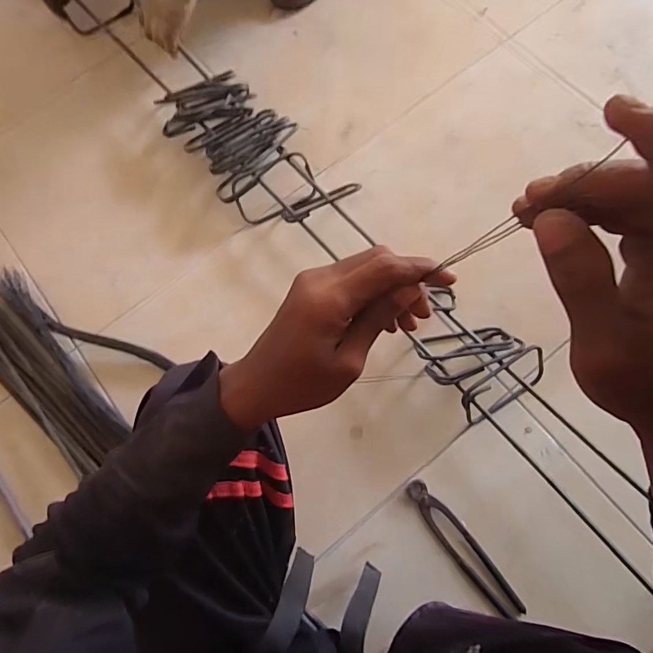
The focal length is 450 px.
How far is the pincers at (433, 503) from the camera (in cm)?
65.1
